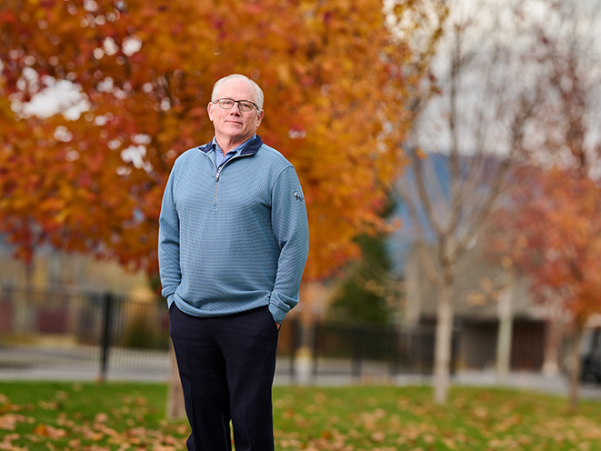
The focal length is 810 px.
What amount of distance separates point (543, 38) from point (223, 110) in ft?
37.1

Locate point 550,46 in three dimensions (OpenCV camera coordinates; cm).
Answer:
(444, -317, 1433)

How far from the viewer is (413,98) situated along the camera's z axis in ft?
43.6

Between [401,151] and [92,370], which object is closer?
[401,151]

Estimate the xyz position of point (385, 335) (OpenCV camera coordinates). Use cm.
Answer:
(229, 297, 2170)

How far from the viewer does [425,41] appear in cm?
1252

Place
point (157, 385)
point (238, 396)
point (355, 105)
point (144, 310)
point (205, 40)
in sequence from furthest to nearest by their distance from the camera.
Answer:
point (144, 310) → point (157, 385) → point (355, 105) → point (205, 40) → point (238, 396)

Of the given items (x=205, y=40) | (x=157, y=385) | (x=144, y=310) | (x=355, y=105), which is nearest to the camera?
(x=205, y=40)

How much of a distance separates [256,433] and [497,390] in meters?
17.2

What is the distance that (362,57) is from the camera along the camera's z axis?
327 inches

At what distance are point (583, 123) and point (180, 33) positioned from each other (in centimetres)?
1078

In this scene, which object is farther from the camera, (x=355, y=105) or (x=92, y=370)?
(x=92, y=370)

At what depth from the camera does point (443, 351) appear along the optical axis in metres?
14.8

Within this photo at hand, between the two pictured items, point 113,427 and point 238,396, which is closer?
point 238,396

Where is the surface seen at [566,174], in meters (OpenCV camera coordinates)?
(5.34, -1.03, 16.16)

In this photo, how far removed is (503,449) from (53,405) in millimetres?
4756

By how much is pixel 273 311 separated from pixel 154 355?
1269 cm

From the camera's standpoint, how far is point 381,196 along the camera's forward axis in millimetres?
8614

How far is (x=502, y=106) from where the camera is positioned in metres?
14.4

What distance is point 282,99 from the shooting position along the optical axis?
7.61 meters

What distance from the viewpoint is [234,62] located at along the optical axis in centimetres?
745

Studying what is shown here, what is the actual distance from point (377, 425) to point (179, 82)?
494 cm

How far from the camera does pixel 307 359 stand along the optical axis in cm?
2613
